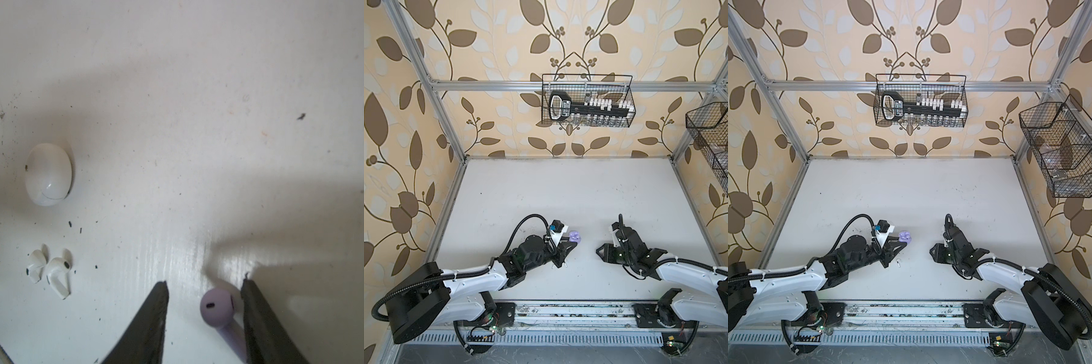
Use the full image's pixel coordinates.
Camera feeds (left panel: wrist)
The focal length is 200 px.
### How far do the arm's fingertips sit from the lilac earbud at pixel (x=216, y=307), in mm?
11 millimeters.

